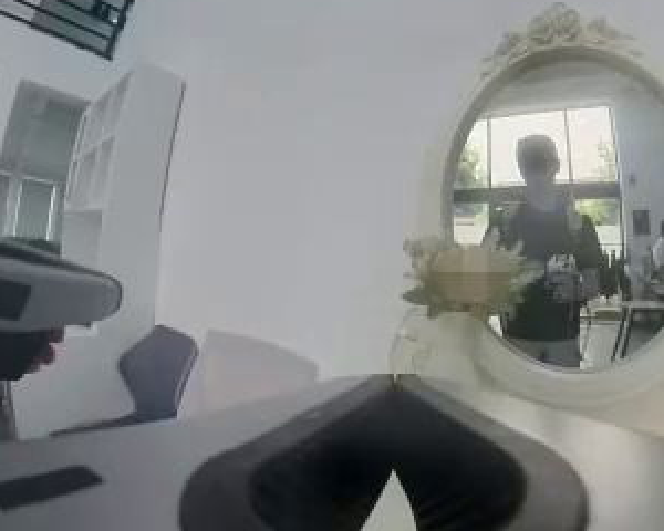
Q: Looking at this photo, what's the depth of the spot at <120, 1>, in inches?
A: The camera is 107.7in from the spot at <120, 1>.
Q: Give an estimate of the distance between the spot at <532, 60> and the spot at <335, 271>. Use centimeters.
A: That's roughly 62.8cm.
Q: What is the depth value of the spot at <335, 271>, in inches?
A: Roughly 31.5in from the viewpoint.
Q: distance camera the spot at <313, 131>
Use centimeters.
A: 85.9cm from the camera.
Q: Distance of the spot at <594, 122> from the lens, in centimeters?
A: Looks like 44.4cm.
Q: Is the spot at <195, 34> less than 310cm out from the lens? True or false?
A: true
